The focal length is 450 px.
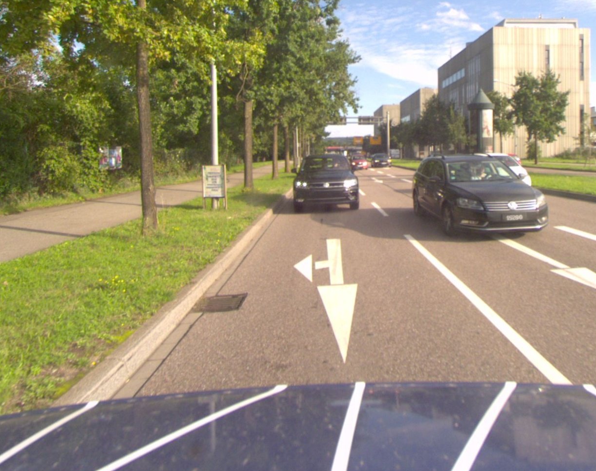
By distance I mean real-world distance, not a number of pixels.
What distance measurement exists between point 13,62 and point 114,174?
12341mm

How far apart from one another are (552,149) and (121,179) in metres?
75.6

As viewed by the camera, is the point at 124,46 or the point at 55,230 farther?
the point at 55,230

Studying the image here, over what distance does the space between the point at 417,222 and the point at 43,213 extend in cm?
991

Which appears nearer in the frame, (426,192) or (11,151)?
(426,192)

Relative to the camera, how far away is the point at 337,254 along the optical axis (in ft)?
25.4

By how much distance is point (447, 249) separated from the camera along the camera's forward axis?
7.69 m

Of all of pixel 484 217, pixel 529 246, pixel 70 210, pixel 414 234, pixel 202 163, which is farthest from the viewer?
pixel 202 163

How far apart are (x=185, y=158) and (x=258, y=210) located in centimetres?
1559

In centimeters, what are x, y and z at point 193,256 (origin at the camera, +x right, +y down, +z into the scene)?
(-156, 28, 751)

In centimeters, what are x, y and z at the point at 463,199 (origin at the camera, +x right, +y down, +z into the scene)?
(329, -68, 836)

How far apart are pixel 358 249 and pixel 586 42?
8520 centimetres

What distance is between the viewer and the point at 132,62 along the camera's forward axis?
29.3 ft

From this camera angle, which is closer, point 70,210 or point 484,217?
point 484,217

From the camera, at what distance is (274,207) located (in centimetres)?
1396

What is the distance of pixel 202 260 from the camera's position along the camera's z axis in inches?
284

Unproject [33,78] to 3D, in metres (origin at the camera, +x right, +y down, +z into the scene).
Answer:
(-7.42, -4.55, 13.42)

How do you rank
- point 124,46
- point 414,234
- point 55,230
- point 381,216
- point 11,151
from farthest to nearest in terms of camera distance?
1. point 11,151
2. point 381,216
3. point 55,230
4. point 414,234
5. point 124,46

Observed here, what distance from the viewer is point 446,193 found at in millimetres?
8802

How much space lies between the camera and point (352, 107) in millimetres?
36866

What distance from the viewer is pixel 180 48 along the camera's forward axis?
310 inches

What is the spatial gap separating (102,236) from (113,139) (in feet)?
34.1

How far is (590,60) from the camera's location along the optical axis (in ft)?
224
